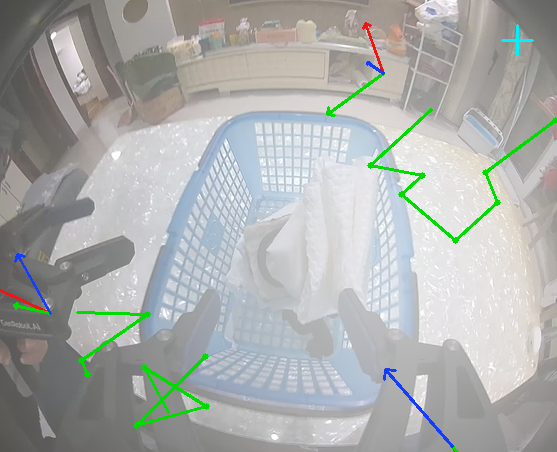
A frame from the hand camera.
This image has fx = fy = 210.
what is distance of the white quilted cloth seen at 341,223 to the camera The distance between the lens and the white quilted cloth seen at 341,223 is 4.9 in.
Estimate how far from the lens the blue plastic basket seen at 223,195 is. The camera sees the blue plastic basket seen at 223,195 at a depth of 8.7 in.
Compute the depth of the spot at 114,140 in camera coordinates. The spot at 114,140 appears at a camera distance of 51.4 in.
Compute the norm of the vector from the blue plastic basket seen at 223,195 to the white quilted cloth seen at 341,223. The distance from the blue plastic basket seen at 223,195 to the white quilted cloth seen at 341,223 is 5.6 in.
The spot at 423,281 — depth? Seen from the camera, the spot at 423,281 lies at a depth of 9.2 in.
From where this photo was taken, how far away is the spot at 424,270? The spot at 424,270 lies at roughly 9.5 in from the camera.
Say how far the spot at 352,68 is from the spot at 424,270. The straight-line distance between the spot at 352,68 and the spot at 424,270 is 68.0 in.
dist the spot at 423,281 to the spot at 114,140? The 3D distance between the spot at 423,281 and the spot at 114,140 comes to 85.2 in.
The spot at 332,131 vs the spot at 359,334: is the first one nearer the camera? no
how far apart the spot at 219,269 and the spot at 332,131 Measured in 3D, the distance from the spot at 219,269 to the spot at 332,131 is 7.6 in.
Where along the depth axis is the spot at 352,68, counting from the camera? The estimated depth of the spot at 352,68 from the camera is 47.8 in.
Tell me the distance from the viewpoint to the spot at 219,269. The distance from the camera to the spot at 219,269 is 8.5 in.
